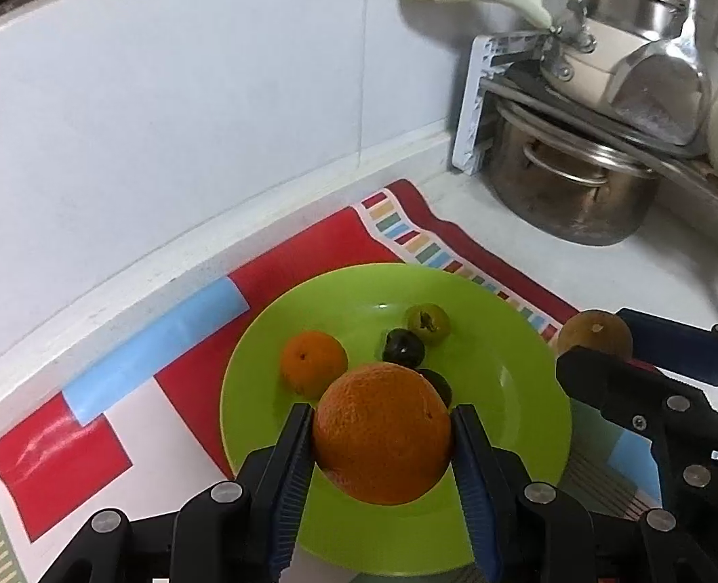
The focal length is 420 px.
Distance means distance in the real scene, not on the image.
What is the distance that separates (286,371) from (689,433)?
212 millimetres

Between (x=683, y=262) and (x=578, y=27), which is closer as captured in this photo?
(x=578, y=27)

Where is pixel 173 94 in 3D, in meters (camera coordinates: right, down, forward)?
(-0.115, -0.121, 0.217)

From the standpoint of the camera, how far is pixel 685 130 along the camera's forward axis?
0.869 ft

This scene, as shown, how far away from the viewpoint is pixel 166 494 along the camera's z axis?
21.4 cm

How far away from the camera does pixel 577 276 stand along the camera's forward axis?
35.1cm

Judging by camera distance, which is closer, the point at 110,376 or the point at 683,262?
the point at 110,376

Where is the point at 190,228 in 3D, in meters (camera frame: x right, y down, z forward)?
(-0.124, -0.047, 0.286)

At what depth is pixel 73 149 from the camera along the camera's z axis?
0.619 ft

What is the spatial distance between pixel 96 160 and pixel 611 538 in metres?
0.281

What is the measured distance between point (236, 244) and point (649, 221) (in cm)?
47.8

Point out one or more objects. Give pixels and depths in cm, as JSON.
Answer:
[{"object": "large orange", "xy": [382, 433], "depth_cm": 9.2}, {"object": "green plate", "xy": [523, 426], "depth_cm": 23.8}]

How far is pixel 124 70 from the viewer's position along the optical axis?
185 millimetres

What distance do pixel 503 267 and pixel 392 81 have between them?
0.196m

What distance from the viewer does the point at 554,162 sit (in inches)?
13.10

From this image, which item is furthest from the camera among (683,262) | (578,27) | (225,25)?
(683,262)

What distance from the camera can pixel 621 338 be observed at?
4.75 inches

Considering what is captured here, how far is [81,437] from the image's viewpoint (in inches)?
8.98
